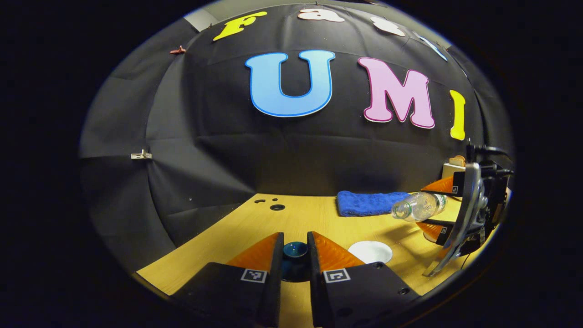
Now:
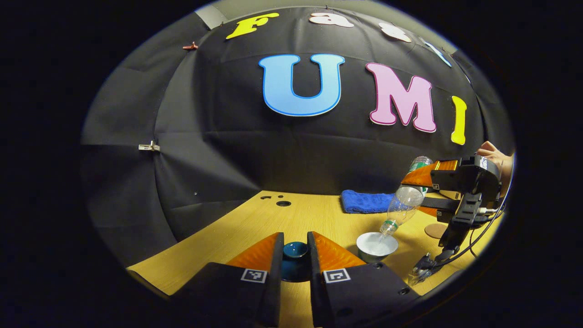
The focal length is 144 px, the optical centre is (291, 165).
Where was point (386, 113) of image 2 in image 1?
[381, 109]
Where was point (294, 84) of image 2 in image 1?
[282, 83]
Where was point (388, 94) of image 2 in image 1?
[383, 90]
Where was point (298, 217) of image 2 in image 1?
[291, 221]
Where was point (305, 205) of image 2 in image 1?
[300, 209]
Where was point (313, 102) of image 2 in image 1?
[302, 101]
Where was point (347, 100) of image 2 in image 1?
[339, 98]
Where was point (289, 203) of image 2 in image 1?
[283, 207]
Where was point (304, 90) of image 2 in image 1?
[293, 89]
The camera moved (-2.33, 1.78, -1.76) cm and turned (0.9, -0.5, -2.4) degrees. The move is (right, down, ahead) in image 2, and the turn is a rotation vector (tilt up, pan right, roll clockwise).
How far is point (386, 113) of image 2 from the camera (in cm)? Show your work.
In image 1: (381, 109)
Lens distortion: too large to triangulate
Depth by eye: about 42.0 cm
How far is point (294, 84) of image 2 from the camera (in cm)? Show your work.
In image 1: (282, 83)
Lens distortion: too large to triangulate
Depth by eye: about 44.5 cm
